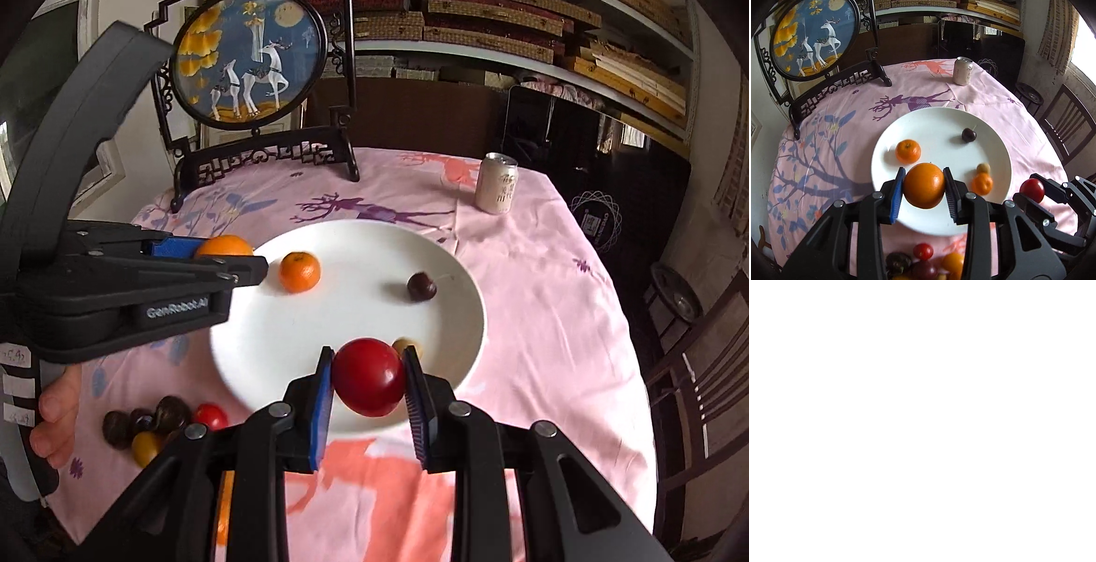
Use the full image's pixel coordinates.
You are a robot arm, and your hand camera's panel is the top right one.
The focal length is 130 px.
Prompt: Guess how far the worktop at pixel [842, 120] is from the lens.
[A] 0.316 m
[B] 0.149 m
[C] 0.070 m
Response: [A] 0.316 m

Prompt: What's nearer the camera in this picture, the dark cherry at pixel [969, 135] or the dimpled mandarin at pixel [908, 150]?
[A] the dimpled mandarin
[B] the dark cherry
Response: [A] the dimpled mandarin

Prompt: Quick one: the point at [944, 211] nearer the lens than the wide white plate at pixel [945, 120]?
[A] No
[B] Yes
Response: [B] Yes

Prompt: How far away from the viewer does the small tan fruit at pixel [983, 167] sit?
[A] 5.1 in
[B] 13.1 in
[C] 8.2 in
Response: [C] 8.2 in

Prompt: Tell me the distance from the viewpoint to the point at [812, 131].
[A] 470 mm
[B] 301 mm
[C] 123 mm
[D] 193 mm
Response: [B] 301 mm

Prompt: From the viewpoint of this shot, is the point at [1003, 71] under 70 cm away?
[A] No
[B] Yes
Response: [A] No

